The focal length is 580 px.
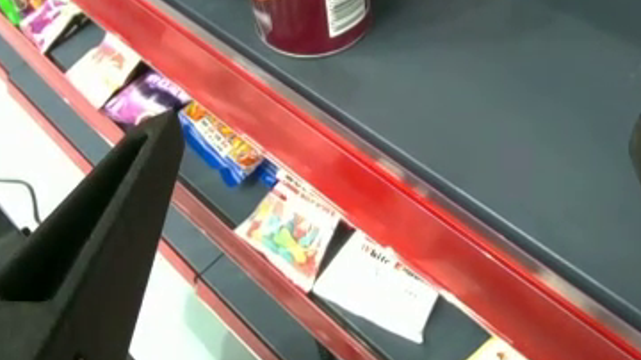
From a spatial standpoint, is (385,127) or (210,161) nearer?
(385,127)

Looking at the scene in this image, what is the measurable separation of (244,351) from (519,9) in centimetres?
96.6

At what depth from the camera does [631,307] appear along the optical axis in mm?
219

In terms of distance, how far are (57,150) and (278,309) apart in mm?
747

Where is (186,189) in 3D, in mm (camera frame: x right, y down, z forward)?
(-182, 13, 803)

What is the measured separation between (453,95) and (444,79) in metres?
0.012

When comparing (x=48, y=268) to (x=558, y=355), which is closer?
(x=48, y=268)

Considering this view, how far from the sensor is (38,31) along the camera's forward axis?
3.227ft

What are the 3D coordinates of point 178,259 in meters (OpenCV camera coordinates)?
(-0.284, 0.157, 1.199)

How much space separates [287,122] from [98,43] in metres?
0.775

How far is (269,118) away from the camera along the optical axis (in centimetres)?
31.4

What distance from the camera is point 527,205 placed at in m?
0.250

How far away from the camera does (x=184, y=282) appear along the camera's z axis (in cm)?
125.1

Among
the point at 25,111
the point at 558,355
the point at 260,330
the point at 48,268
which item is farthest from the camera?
the point at 25,111

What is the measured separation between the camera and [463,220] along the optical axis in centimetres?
24.9

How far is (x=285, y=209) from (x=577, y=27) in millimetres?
466

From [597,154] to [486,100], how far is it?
0.188 feet

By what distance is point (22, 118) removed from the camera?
1541 millimetres

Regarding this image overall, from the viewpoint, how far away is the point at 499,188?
0.840 feet

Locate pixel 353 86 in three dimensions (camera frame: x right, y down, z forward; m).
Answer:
(0.016, -0.048, 0.301)

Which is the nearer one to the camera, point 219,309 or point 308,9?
point 308,9

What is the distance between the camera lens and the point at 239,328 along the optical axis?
1110mm

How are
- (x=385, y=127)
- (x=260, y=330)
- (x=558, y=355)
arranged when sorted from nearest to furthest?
1. (x=558, y=355)
2. (x=385, y=127)
3. (x=260, y=330)
